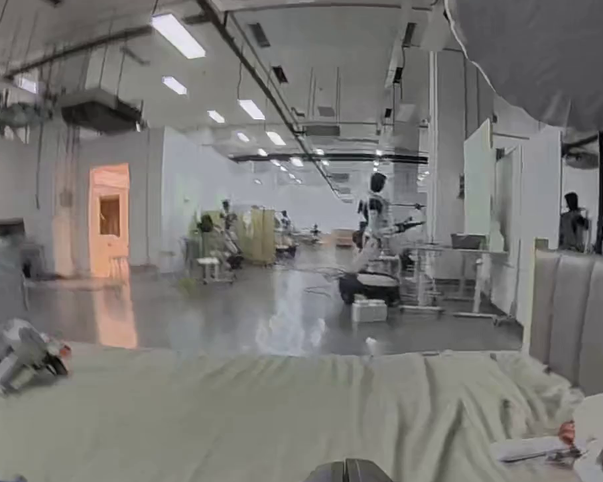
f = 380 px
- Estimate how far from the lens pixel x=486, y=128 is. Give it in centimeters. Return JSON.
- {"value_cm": 369.2}
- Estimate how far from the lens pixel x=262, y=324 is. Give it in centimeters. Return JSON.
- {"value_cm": 360.3}
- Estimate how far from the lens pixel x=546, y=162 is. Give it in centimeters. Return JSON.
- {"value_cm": 247.4}
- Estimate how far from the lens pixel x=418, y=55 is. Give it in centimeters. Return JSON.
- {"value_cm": 648.6}
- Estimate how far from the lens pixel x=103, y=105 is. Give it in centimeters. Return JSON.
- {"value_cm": 614.2}
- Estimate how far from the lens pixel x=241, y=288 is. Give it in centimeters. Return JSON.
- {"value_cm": 558.3}
